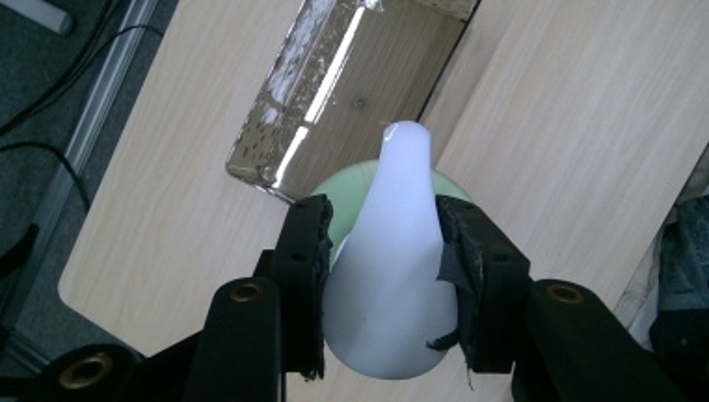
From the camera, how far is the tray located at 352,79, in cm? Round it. 46
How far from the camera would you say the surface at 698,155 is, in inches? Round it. 16
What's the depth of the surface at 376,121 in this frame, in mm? 459
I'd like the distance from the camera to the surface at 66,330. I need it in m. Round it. 1.24
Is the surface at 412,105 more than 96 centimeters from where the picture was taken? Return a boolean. False
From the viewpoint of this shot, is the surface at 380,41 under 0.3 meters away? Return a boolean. False
